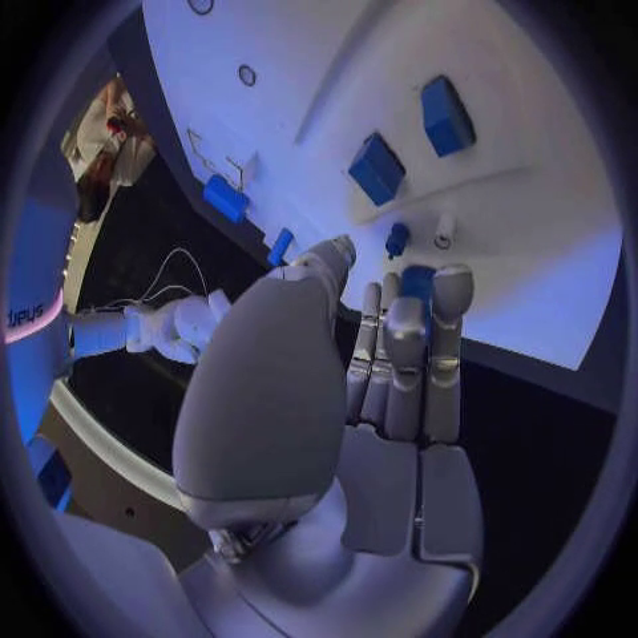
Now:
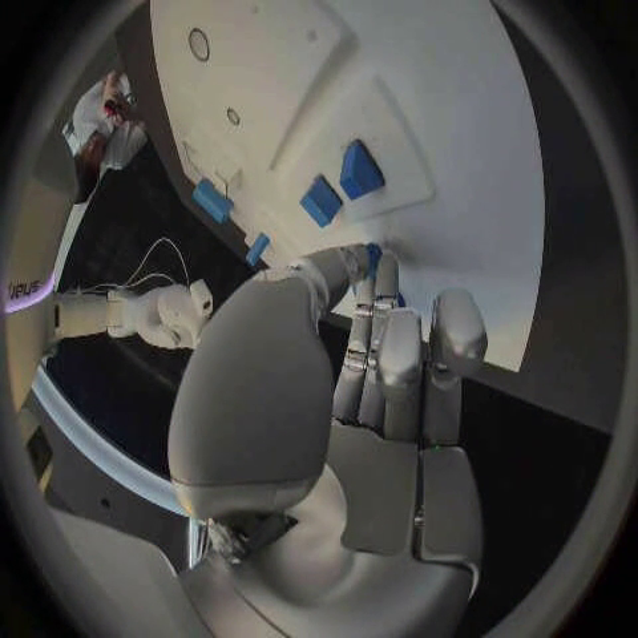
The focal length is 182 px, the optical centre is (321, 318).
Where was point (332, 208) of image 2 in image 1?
[394, 178]
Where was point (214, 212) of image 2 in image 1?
[229, 211]
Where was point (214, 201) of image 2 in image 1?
[228, 198]
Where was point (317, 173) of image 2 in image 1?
[370, 132]
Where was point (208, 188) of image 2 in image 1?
[219, 184]
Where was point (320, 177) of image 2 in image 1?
[376, 137]
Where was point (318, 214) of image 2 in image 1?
[376, 187]
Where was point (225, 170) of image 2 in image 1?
[238, 155]
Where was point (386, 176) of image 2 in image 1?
[477, 130]
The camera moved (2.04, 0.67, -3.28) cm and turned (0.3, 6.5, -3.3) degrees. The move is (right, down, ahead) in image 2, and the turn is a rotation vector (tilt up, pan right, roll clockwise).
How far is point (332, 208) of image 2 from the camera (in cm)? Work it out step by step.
In image 1: (394, 178)
Lens distortion: too large to triangulate
Depth ≈ 10.2 cm
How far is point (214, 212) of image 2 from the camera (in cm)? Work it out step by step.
In image 1: (229, 211)
Lens distortion: too large to triangulate
Depth ≈ 21.7 cm
